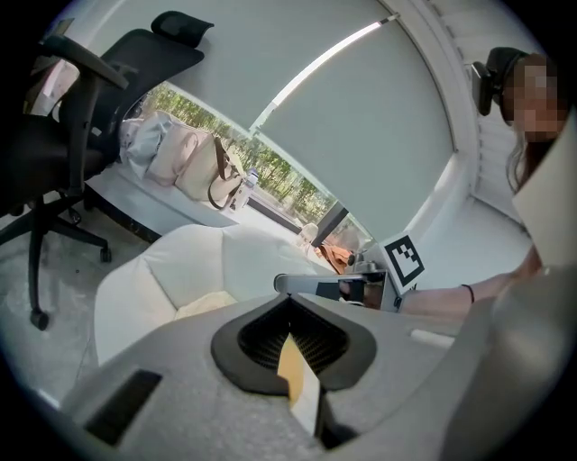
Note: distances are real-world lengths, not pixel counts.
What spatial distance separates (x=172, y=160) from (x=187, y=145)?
0.086 m

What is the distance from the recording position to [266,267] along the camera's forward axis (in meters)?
0.544

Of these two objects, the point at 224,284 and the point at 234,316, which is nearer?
the point at 234,316

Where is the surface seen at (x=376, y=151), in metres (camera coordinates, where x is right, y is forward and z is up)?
(0.631, 0.802, 0.536)

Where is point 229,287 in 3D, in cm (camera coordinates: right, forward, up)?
(-20.6, 43.7, -21.7)

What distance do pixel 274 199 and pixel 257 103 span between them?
829mm

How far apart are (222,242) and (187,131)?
44.2 cm

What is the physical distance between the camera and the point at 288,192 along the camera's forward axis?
126.8 centimetres

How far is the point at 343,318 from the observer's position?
66 mm

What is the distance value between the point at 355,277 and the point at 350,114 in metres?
0.950

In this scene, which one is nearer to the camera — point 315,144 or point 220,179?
point 220,179

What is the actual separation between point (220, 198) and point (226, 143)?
2.034 ft

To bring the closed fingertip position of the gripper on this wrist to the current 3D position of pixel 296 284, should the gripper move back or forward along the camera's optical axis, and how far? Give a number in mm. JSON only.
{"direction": "forward", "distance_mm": 44}

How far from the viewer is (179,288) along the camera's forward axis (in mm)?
285

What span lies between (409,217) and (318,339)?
5.955 ft

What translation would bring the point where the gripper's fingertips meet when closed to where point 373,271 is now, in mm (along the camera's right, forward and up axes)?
(92, 30, 1)

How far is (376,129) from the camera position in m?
0.720

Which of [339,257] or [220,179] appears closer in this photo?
[220,179]

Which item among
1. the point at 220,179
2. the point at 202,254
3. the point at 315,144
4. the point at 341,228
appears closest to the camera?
the point at 202,254

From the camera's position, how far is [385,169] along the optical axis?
888 millimetres

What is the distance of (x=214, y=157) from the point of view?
19.54 inches

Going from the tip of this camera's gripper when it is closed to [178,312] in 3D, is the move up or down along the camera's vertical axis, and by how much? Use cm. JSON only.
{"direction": "down", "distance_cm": 16.7}

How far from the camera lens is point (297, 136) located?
67.0cm

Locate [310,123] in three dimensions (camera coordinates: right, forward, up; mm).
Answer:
(126, 647, 571)

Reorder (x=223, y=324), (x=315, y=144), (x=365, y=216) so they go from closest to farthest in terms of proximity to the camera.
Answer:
(x=223, y=324), (x=315, y=144), (x=365, y=216)

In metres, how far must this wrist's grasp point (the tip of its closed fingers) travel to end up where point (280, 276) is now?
0.054

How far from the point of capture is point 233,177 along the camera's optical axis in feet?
2.289
